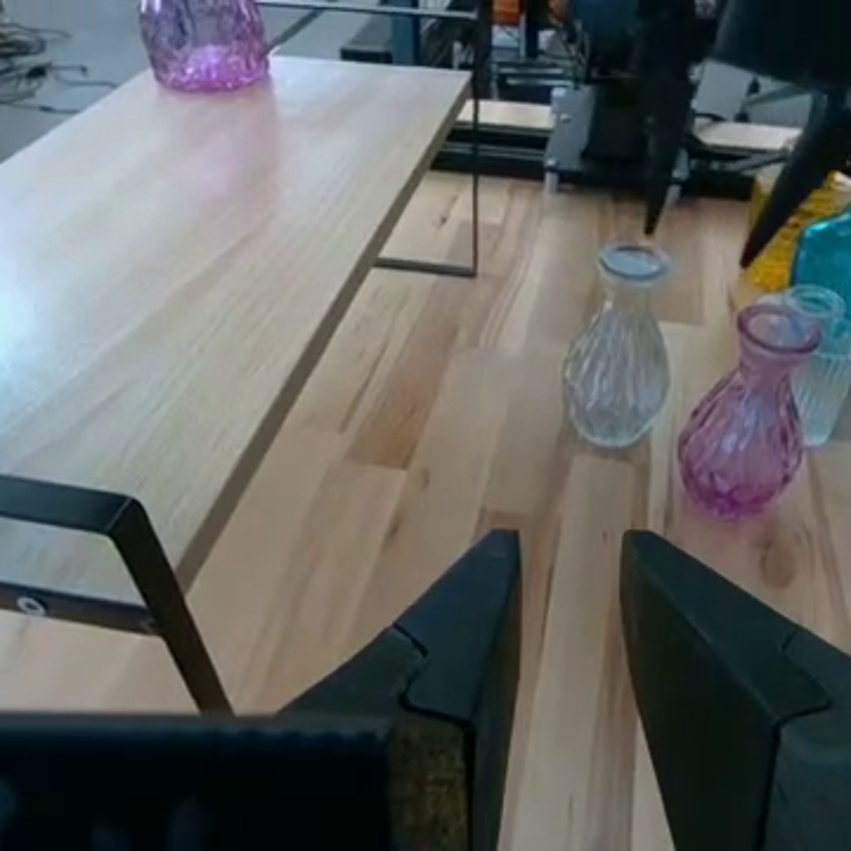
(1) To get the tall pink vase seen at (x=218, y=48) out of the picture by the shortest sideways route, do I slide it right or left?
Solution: Left
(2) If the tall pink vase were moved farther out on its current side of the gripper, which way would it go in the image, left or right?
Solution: Left
